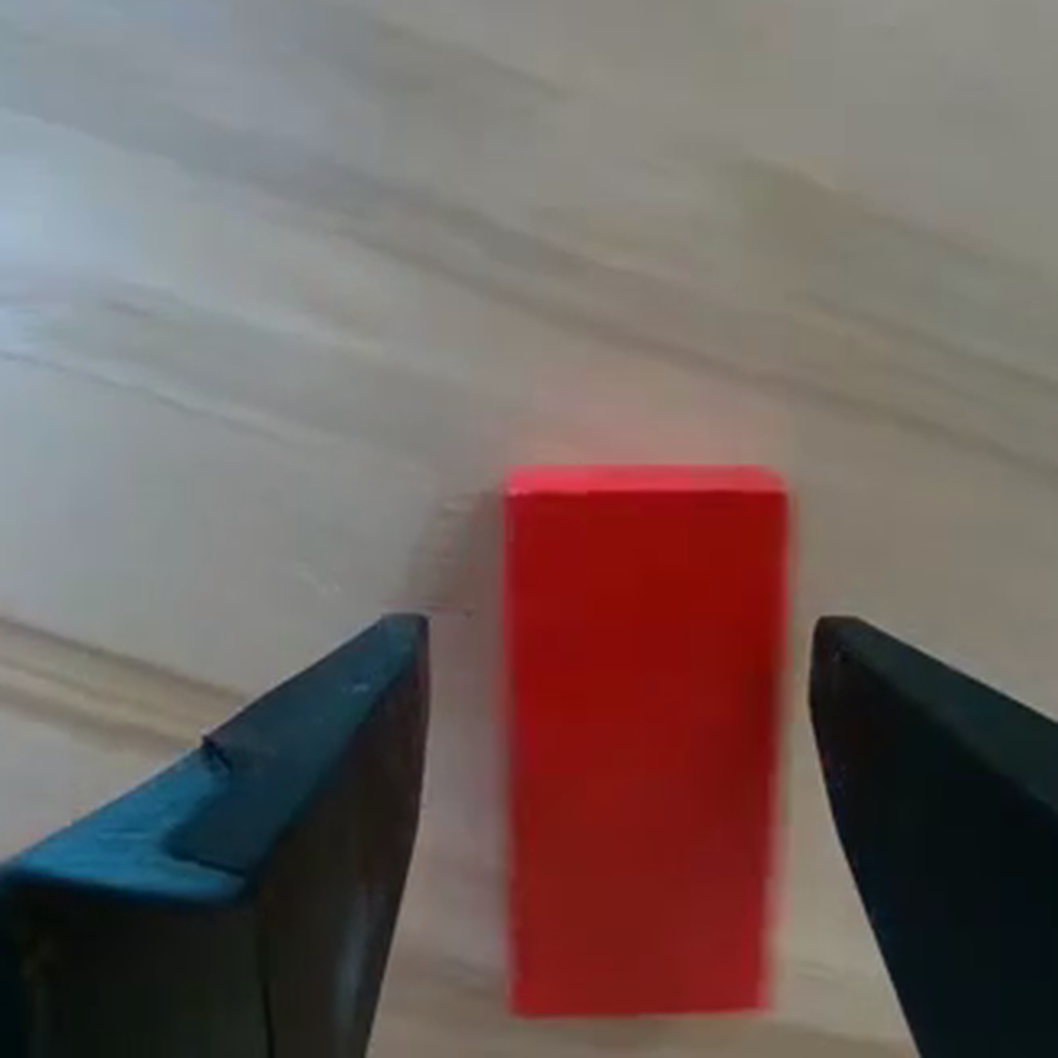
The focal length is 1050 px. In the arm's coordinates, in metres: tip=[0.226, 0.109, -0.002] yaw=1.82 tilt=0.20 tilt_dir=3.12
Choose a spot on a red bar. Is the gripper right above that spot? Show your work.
Red bar: pixel (637, 727)
Going straight down, the gripper lands at: (632, 653)
Offset right in the picture: about 0.001 m
Offset up in the picture: about -0.008 m
Picture right, in the arm's axes = (cos(yaw), sin(yaw)) = (cos(1.82), sin(1.82)) = (-0.247, 0.969)
Picture up, in the arm's axes = (-sin(yaw), cos(yaw)) = (-0.969, -0.247)
Move = offset right * picture right + offset up * picture up = 0.001 * (-0.247, 0.969) + (-0.008) * (-0.969, -0.247) = (0.008, 0.003) m
Target = tip + move = (0.226, 0.109) + (0.008, 0.003) = (0.234, 0.112) m
Distance to move = sqrt(0.008^2 + 0.003^2) = 0.009 m
Lined up (within 0.02 m)? 0.009 < 0.02, so yes
